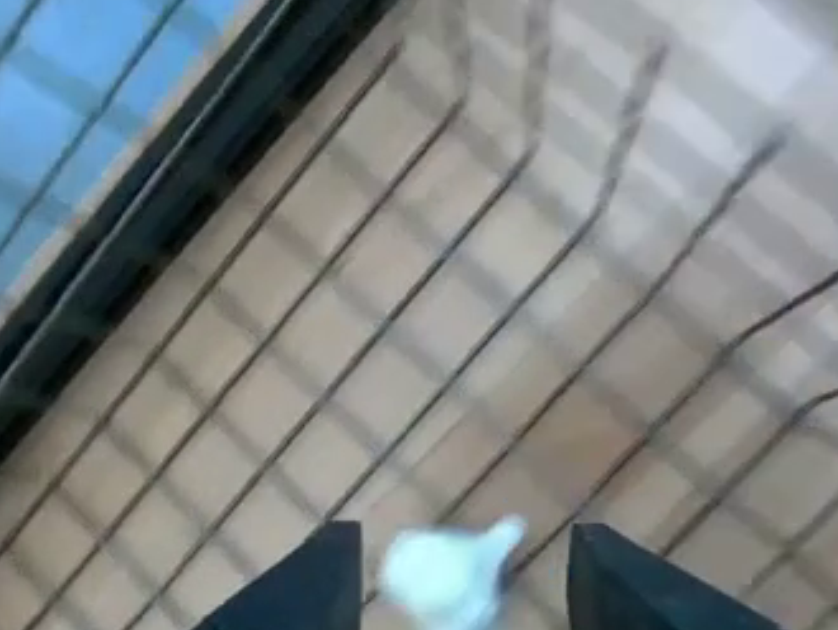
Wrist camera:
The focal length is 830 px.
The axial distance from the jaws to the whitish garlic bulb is 96 millimeters.
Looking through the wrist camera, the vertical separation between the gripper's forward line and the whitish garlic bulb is 61 millimeters down.
